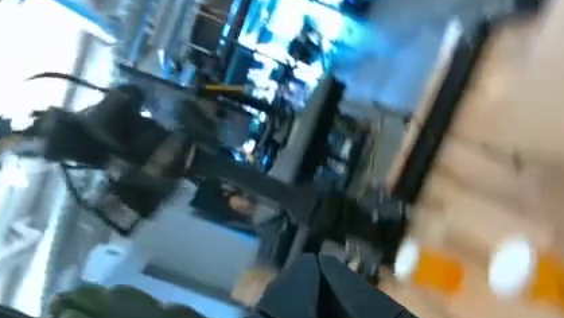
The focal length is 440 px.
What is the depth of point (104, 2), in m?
4.04
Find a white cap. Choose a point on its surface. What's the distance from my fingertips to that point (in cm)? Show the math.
Where the fingertips would meet: at (318, 270), depth ≈ 10.9 cm
White cap: at (513, 259), depth ≈ 33.7 cm
Forward = object depth − fingertip depth = 33.7 − 10.9 = 22.8 cm
Right of the fingertips ≈ 17.4 cm
Down from the fingertips ≈ 3.1 cm
Straight-line distance = √(forward² + right² + down²) = √(22.8² + 17.4² + 3.1²) = 28.8 cm
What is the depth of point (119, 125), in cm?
47.1
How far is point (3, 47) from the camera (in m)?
3.42
